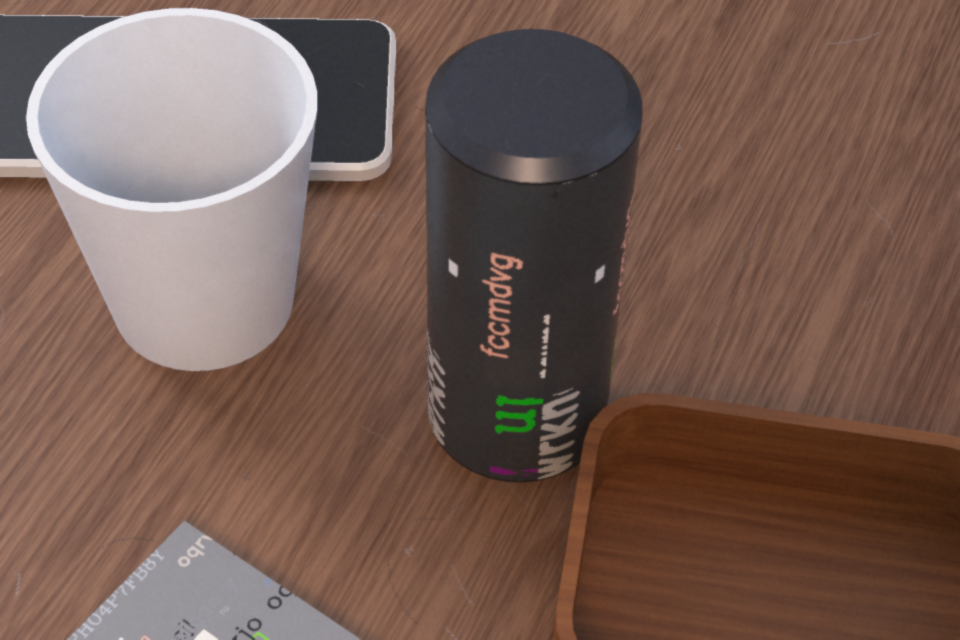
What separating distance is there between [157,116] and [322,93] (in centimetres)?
8.3

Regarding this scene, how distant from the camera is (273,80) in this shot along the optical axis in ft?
1.74

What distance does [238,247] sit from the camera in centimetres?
50.2

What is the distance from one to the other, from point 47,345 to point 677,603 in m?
0.21

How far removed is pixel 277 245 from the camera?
0.52 metres

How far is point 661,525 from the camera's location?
0.52 metres

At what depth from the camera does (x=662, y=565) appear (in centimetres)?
50.8

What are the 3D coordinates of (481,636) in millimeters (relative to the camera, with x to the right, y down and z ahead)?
(0, 87, 496)

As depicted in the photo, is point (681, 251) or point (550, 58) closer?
point (550, 58)

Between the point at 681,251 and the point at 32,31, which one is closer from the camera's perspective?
the point at 681,251

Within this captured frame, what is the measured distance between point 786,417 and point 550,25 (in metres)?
0.21

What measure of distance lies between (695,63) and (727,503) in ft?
0.61

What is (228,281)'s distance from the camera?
1.686 ft

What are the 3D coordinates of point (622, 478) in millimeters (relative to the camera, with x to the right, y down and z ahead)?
(41, 46, 526)

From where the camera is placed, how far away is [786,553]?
0.51 metres

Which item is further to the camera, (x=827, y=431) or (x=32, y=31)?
(x=32, y=31)

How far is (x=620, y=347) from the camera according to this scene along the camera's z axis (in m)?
0.56
